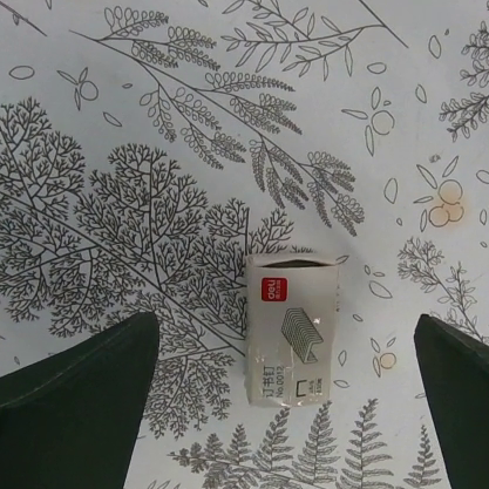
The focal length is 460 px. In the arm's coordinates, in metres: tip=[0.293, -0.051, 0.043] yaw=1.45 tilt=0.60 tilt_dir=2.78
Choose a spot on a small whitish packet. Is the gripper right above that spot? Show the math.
Small whitish packet: pixel (291, 285)
Where the gripper would land: (282, 316)
Gap right in the image ≈ 0.003 m
Gap up in the image ≈ 0.010 m
Image right, in the arm's axes = (cos(yaw), sin(yaw)) = (cos(1.45), sin(1.45)) = (0.121, 0.993)
Image up, in the arm's axes = (-sin(yaw), cos(yaw)) = (-0.993, 0.121)
Move = gap right * image right + gap up * image up = 0.003 * (0.121, 0.993) + 0.010 * (-0.993, 0.121) = (-0.010, 0.004) m
New position = tip + move = (0.293, -0.051) + (-0.010, 0.004) = (0.283, -0.047) m
Distance to move = sqrt((-0.010)^2 + 0.004^2) = 0.011 m
Lined up (within 0.02 m)? 0.011 < 0.02, so yes
